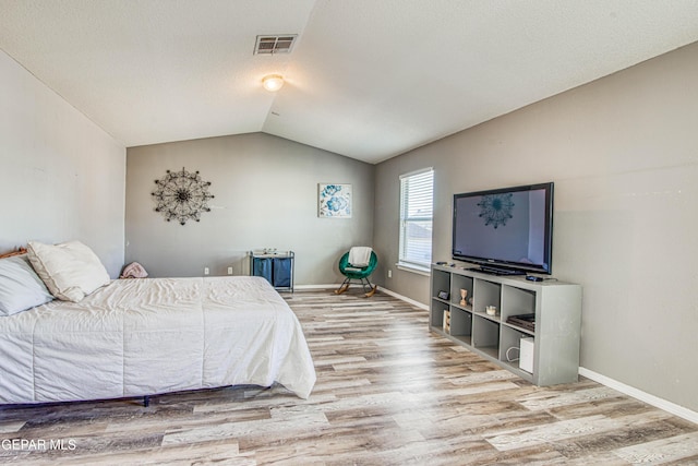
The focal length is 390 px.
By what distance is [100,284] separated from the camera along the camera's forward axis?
3117 millimetres

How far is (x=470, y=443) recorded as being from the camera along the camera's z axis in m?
2.05

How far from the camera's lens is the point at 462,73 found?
10.5 ft

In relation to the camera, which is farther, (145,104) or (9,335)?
(145,104)

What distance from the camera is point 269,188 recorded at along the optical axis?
21.7ft

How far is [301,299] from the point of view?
5.79 metres

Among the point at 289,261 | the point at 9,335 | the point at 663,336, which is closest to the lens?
the point at 9,335

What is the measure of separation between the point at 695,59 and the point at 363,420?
294 cm

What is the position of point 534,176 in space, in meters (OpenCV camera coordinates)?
(1.67, -0.51, 3.45)

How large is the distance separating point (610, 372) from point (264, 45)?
370 cm

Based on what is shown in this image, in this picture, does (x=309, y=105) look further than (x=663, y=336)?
Yes

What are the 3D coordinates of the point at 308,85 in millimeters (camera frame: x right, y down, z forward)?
(-443, -1594, 4168)

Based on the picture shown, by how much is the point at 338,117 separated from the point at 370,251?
2379mm

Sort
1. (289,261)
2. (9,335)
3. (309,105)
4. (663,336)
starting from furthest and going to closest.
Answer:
(289,261)
(309,105)
(663,336)
(9,335)

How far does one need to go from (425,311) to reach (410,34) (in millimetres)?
3504

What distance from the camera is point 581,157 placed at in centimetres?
302

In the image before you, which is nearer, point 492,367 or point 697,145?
point 697,145

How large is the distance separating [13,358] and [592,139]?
4011 millimetres

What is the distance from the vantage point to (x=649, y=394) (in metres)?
2.55

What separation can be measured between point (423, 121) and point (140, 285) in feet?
11.1

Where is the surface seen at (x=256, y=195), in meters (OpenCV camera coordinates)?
(-1.57, -0.63, 6.54)

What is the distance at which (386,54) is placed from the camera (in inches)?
124

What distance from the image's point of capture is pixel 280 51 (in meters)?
3.39
